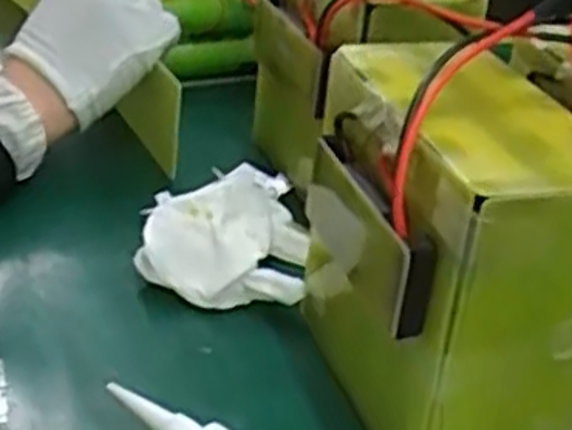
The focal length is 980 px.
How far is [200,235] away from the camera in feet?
1.72

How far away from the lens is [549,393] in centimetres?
39.8

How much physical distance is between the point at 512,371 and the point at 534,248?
0.06 metres

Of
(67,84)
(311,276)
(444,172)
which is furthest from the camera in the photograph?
(67,84)

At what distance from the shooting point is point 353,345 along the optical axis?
0.47m

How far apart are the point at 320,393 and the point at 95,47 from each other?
271mm

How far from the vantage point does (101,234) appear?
620 mm

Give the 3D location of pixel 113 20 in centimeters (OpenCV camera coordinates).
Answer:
(-10.8, -12.2, 61.2)

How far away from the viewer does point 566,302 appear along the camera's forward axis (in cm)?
37.7

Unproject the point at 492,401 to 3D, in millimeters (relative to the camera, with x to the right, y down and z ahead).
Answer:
(80, 72, 389)

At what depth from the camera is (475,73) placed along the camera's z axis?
42.6 centimetres

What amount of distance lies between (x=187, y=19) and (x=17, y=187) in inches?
8.51

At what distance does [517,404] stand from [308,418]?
0.335ft

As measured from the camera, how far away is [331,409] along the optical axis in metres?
0.46

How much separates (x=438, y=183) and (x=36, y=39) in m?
0.35

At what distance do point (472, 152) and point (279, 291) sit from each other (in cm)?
17.6

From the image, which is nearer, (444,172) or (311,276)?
(444,172)

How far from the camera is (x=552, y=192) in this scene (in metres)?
0.35

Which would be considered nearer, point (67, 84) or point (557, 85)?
point (557, 85)

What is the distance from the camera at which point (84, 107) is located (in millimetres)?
625

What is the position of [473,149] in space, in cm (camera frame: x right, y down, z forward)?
(6.9, -2.4, 36.9)

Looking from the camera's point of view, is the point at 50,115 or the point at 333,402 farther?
the point at 50,115

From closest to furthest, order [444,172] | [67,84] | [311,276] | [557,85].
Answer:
[444,172], [557,85], [311,276], [67,84]
